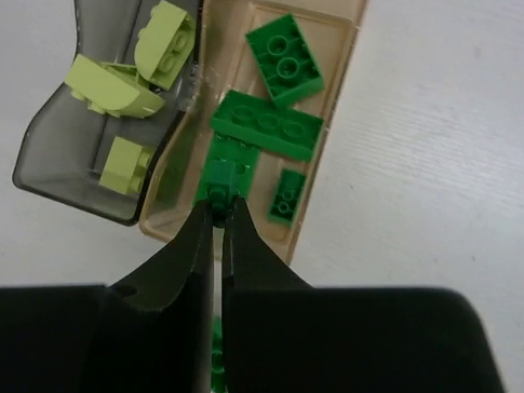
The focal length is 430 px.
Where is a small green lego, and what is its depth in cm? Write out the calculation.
Location: (165, 42)
Opposite edges: (145, 78), (182, 9)
Apparent size = √((182 - 145)² + (78 - 9)²) = 78 px
True size ≈ 4.6 cm
Distance = focal length · true size / apparent size = 430 · 4.6 / 78 = 25.4 cm
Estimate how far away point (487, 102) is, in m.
0.251
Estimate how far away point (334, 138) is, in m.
0.267
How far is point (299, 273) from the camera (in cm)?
26.7
